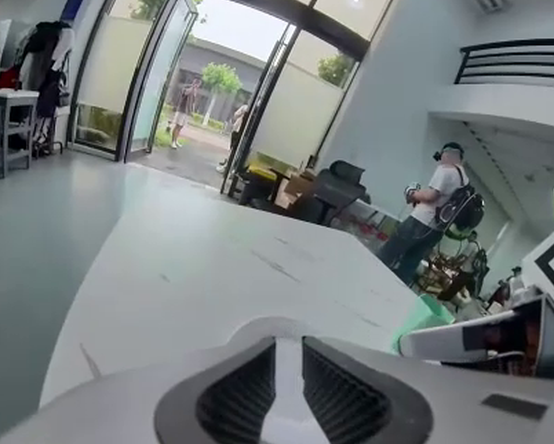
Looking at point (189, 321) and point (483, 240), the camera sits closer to point (189, 321).
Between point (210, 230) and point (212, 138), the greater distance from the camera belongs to point (212, 138).
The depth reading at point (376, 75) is 2.2 m.
